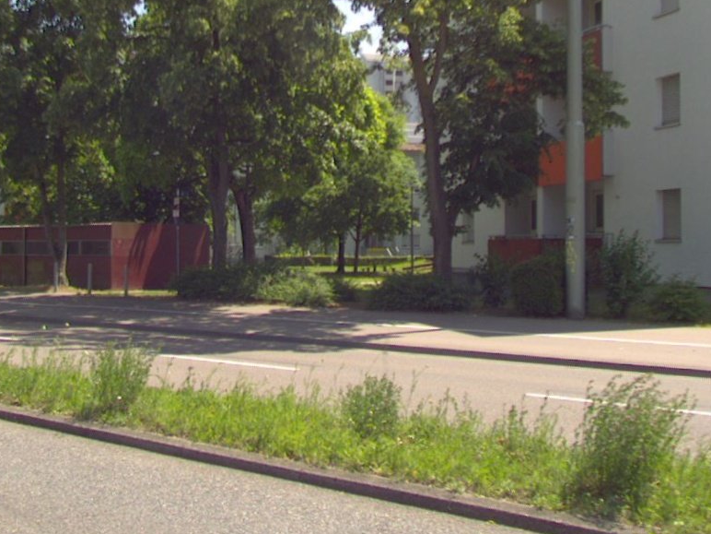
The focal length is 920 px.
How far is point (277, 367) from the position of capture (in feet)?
39.2

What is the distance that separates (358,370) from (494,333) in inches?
199

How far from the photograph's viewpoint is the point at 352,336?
16.0 meters

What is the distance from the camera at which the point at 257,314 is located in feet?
67.5

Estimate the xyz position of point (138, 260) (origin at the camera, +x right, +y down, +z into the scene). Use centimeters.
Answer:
(-749, -20, 3102)

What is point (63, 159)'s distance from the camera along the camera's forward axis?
28543mm

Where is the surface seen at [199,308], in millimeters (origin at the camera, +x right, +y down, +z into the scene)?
(-3900, 1001, 22569)

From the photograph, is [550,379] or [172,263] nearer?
[550,379]

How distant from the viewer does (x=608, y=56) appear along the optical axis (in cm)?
2452

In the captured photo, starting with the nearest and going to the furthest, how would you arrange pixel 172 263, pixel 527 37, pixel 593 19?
pixel 527 37 → pixel 593 19 → pixel 172 263

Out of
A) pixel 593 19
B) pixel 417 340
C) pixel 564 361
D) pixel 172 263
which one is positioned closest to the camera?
pixel 564 361

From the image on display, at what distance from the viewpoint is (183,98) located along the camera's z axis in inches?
769

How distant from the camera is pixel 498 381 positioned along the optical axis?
11.0m

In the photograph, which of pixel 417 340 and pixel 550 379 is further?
pixel 417 340

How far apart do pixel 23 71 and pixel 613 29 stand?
18.3 m

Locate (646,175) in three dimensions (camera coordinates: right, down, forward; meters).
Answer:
(7.03, -2.21, 23.50)

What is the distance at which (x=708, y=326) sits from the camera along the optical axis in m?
16.9

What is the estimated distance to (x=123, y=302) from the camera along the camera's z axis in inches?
991

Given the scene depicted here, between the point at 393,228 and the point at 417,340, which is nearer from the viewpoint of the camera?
the point at 417,340

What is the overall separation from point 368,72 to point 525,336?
26.5ft

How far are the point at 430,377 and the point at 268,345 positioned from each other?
496 centimetres

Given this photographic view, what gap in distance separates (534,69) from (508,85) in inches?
36.3

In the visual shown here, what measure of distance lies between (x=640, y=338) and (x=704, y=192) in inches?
305
